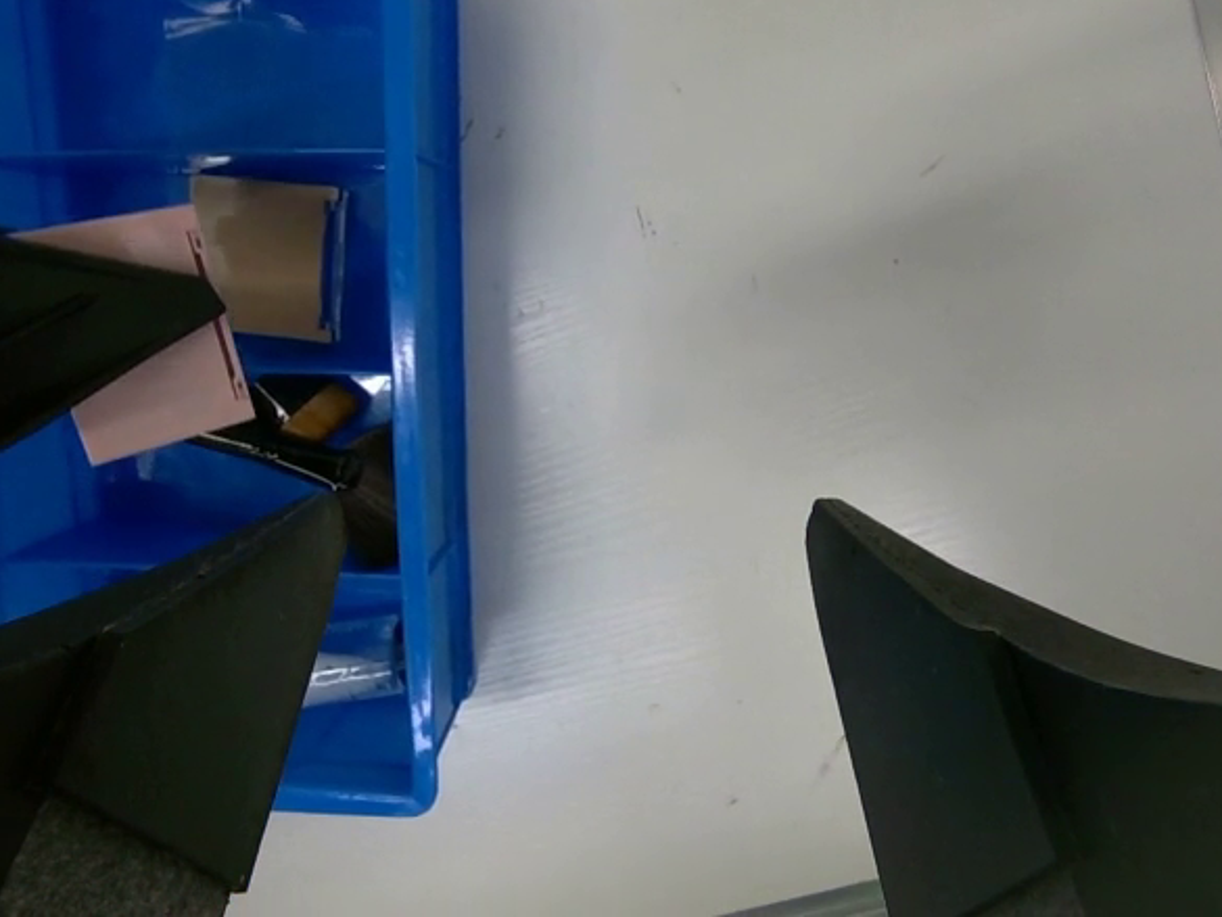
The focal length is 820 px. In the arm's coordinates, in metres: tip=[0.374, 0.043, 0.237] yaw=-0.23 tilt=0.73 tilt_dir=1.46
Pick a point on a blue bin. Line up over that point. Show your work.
Blue bin: pixel (105, 59)
Where the gripper would land: (646, 381)
Gap right in the picture ≈ -0.239 m
Gap up in the picture ≈ 0.141 m
Picture right, in the arm's axes = (cos(yaw), sin(yaw)) = (cos(-0.23), sin(-0.23)) = (0.974, -0.228)
Picture up, in the arm's axes = (-sin(yaw), cos(yaw)) = (0.228, 0.974)
Move = gap right × picture right + gap up × picture up = -0.239 × (0.974, -0.228) + 0.141 × (0.228, 0.974) = (-0.201, 0.192) m
New position = tip + move = (0.374, 0.043) + (-0.201, 0.192) = (0.173, 0.235) m
Distance to move = √((-0.201)² + 0.192²) = 0.278 m
Lined up before moving (within 0.02 m)? 0.278 ≥ 0.02, so no
